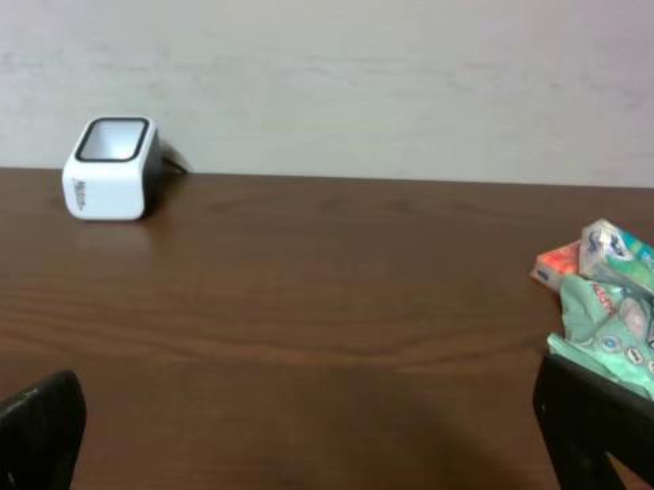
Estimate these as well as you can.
farther from camera: the orange-edged packet near (556, 263) or the teal packet near (611, 334)?
The orange-edged packet.
I'd like the distance from the camera to point (628, 456).
2.8 inches.
Quick check: how far is the orange-edged packet near (556, 263) from the teal packet near (611, 334)?
4.1 inches.
What's the distance from my viewpoint to point (85, 214)?
18.5 inches.
Any idea how far point (172, 181) is from point (85, 214)?
5.1 inches.
Report the depth value at point (515, 195).
22.5 inches.
How far away from the viewer does point (172, 181) sit?
22.5 inches.
For this image, determine the depth of point (21, 115).
22.3 inches.
